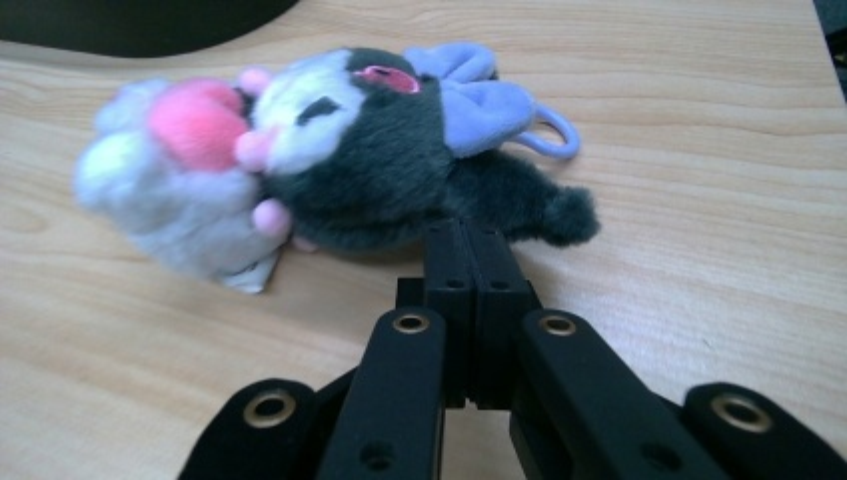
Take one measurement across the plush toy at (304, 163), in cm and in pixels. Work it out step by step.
Physical size ≈ 15.1 cm
Opposite edges: (76, 189), (576, 133)
Size in the image = √((576 - 76)² + (189 - 133)²) = 503 px
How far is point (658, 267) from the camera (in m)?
0.13
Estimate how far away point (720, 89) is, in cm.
17.1
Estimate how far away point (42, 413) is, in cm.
12.1
